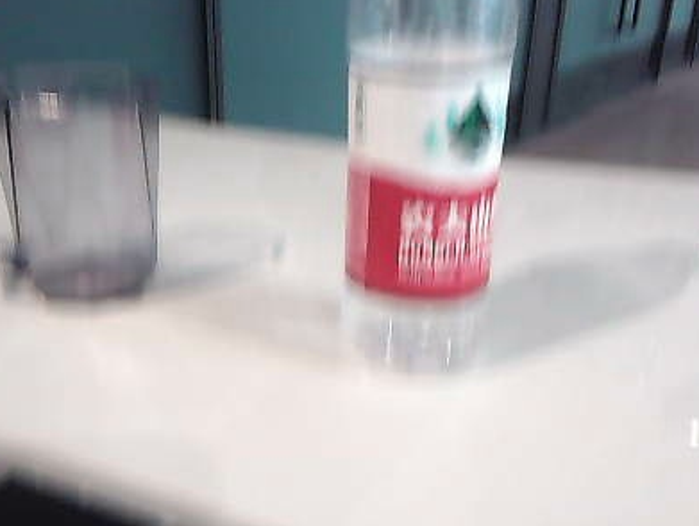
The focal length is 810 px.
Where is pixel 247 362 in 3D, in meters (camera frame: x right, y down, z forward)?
(-0.046, 0.045, 0.365)

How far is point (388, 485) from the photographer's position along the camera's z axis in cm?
28.9

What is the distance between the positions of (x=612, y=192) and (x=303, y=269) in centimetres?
26.2

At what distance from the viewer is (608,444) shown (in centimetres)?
31.9

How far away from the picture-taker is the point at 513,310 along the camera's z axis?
1.386 feet

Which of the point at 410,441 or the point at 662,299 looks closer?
the point at 410,441

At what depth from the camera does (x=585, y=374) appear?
0.37 m

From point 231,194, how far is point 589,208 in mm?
247

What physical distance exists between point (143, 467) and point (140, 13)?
6.237 feet

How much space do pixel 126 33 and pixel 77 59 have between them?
16.9 cm

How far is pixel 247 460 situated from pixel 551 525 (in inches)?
4.22

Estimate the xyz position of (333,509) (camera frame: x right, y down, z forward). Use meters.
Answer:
(-0.006, 0.084, 0.277)

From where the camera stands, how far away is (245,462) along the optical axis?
298 mm

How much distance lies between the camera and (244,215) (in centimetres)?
54.3

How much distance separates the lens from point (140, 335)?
0.38 metres

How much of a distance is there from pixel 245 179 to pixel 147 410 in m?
0.32

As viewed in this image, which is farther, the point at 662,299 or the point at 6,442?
the point at 662,299

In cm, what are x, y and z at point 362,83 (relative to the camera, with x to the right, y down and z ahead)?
(0.5, -6.8, 31.2)

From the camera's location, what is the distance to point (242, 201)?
0.57 meters

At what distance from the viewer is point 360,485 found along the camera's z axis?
289 millimetres
